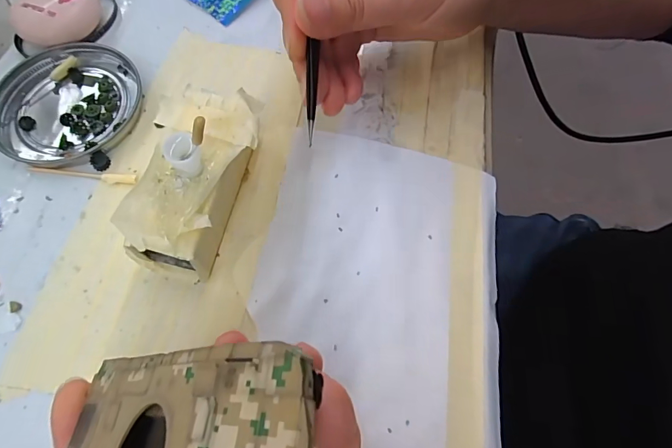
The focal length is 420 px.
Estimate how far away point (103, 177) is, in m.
0.212
